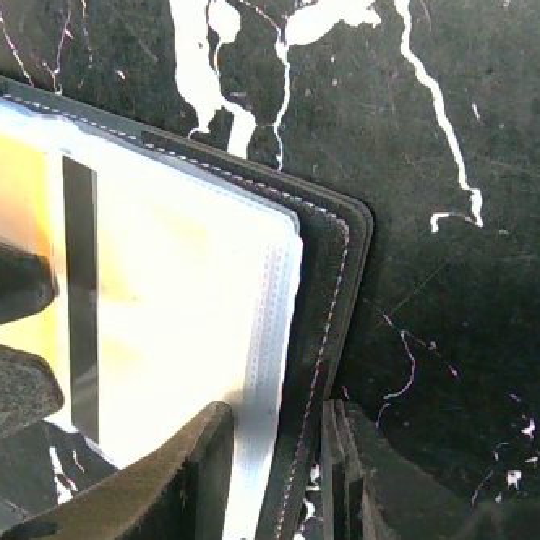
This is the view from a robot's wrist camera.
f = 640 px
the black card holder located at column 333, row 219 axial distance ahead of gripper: 2 cm
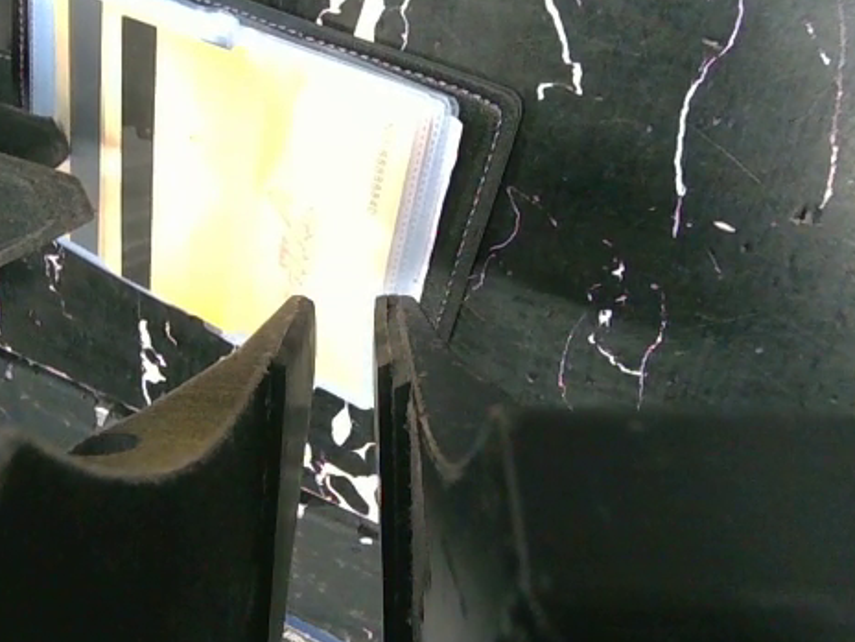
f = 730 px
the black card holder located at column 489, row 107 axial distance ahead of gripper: 5 cm
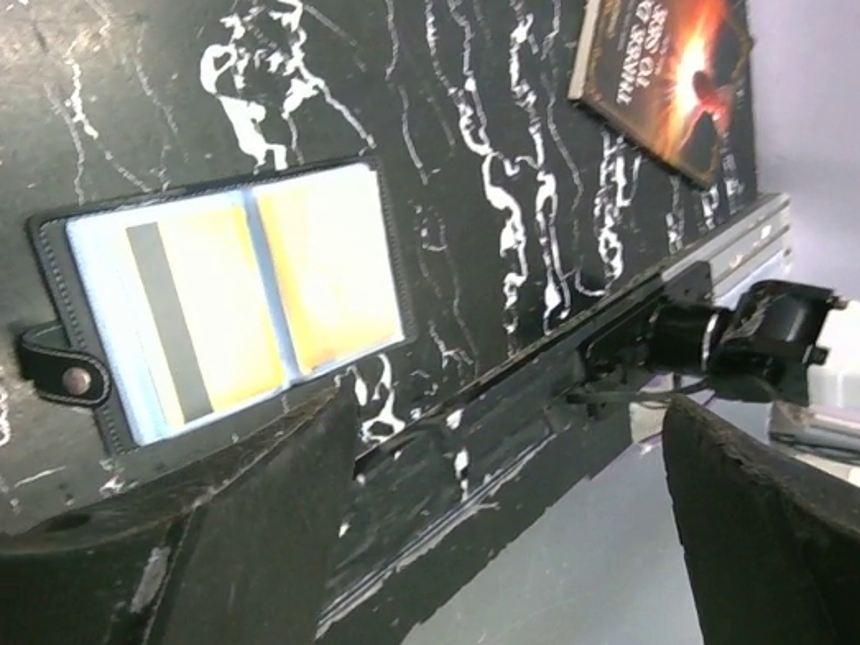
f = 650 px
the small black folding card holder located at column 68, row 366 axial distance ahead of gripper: 5 cm
